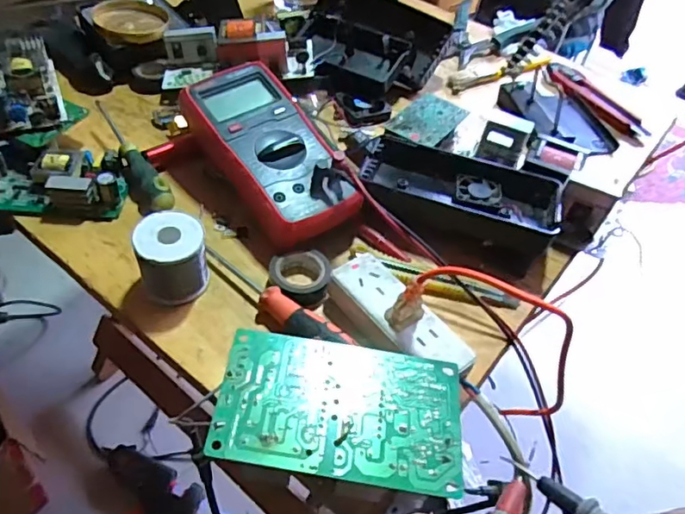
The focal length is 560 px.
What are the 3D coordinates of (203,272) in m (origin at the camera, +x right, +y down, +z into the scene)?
(-0.109, 0.013, 0.435)

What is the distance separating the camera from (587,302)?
1.262 meters

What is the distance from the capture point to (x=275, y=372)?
35.5 cm

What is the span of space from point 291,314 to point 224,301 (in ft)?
0.204

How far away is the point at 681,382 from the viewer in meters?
1.138

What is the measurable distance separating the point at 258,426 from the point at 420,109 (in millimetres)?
383

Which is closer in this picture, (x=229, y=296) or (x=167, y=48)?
(x=229, y=296)

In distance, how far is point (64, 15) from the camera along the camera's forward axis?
63.4 cm

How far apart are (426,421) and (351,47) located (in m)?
0.447

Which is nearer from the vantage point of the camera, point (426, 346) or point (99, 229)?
point (426, 346)

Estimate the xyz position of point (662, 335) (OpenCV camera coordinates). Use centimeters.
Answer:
(65.1, 16.0, 119.8)

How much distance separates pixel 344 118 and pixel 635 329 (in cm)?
91.1

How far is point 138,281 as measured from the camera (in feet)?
1.419

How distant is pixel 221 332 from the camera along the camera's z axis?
1.371 feet

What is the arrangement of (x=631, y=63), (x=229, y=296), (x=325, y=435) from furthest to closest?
(x=631, y=63)
(x=229, y=296)
(x=325, y=435)

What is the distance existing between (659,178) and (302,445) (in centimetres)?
143.6

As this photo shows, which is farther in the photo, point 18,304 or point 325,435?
point 18,304

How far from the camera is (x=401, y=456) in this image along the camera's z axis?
1.092 feet

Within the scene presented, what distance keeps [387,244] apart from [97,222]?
250mm

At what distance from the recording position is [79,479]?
80.8 cm

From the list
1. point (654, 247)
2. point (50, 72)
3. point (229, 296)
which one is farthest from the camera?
point (654, 247)

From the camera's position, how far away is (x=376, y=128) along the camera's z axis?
564 mm

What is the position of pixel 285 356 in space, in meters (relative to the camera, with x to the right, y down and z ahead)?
(-0.037, 0.065, 0.363)
